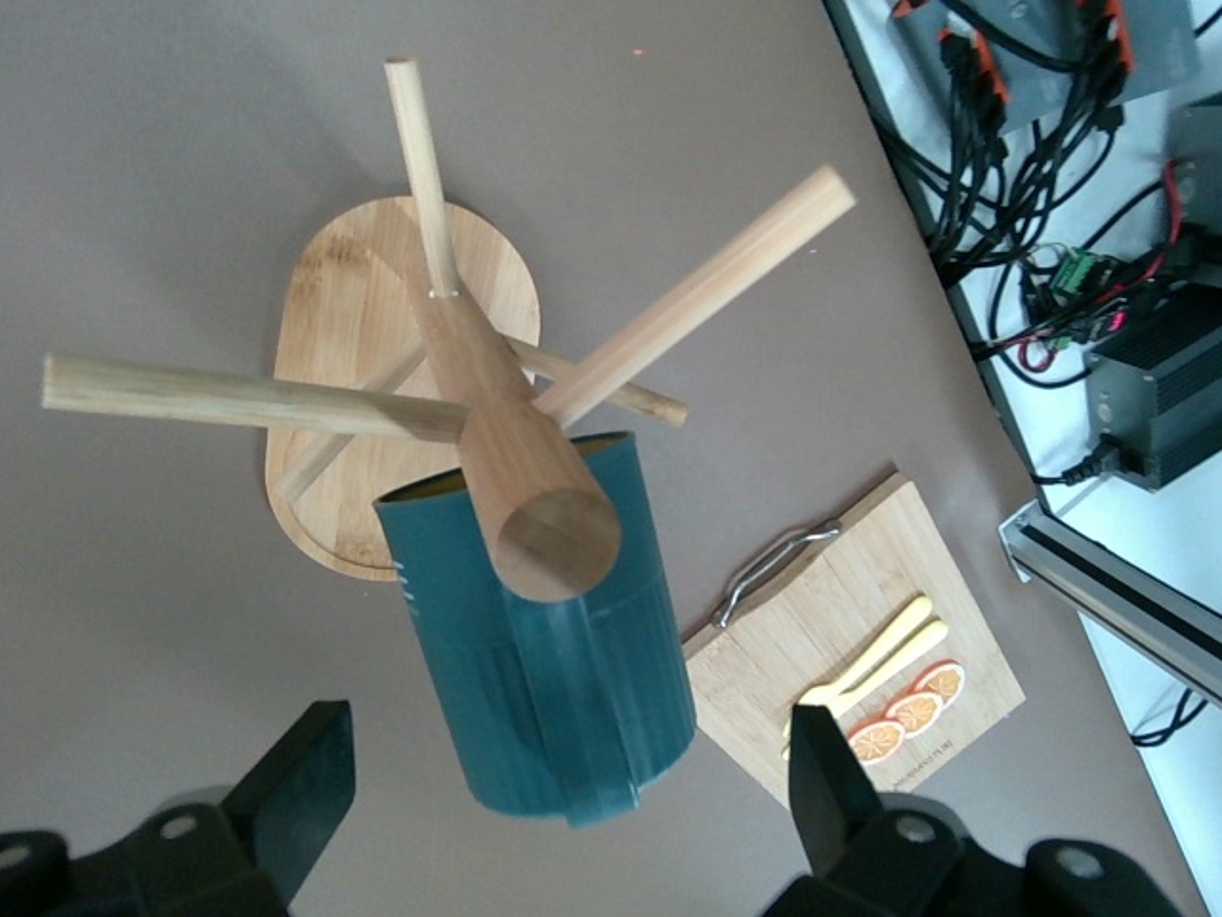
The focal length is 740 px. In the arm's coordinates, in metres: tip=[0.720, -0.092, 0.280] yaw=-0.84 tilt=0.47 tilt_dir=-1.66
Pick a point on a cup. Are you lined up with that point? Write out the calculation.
Cup: pixel (556, 669)
Spot straight below the gripper: (554, 706)
Offset right in the picture ~ 0.001 m
Offset up in the picture ~ 0.010 m
Picture right, in the arm's axes = (cos(yaw), sin(yaw)) = (cos(-0.84), sin(-0.84)) = (0.667, -0.745)
Picture up, in the arm's axes = (-sin(yaw), cos(yaw)) = (0.745, 0.667)
Move = offset right * picture right + offset up * picture up = 0.001 * (0.667, -0.745) + 0.010 * (0.745, 0.667) = (0.008, 0.006) m
Target = tip + move = (0.720, -0.092) + (0.008, 0.006) = (0.728, -0.086) m
Distance to move = sqrt(0.008**2 + 0.006**2) = 0.010 m
Lined up (within 0.02 m)? 0.010 < 0.02, so yes
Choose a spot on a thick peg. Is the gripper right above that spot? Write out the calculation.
Thick peg: pixel (526, 478)
Spot straight below the gripper: (554, 706)
Offset right in the picture ~ -0.006 m
Offset up in the picture ~ 0.068 m
Picture right, in the arm's axes = (cos(yaw), sin(yaw)) = (cos(-0.84), sin(-0.84)) = (0.667, -0.745)
Picture up, in the arm's axes = (-sin(yaw), cos(yaw)) = (0.745, 0.667)
Move = offset right * picture right + offset up * picture up = -0.006 * (0.667, -0.745) + 0.068 * (0.745, 0.667) = (0.047, 0.050) m
Target = tip + move = (0.720, -0.092) + (0.047, 0.050) = (0.767, -0.042) m
Distance to move = sqrt(0.047**2 + 0.050**2) = 0.069 m
Lined up (within 0.02 m)? 0.069 >= 0.02, so no
